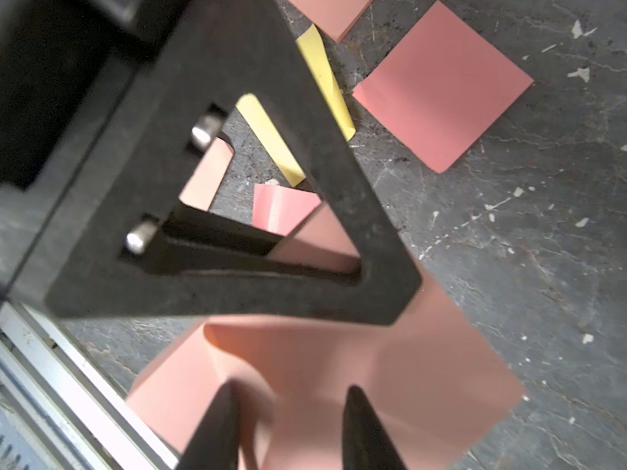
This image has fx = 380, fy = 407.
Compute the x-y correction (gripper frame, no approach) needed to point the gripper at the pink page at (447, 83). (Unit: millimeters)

right: 93 mm, then up: 32 mm

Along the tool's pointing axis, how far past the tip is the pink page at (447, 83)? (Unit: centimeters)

about 18.0 cm

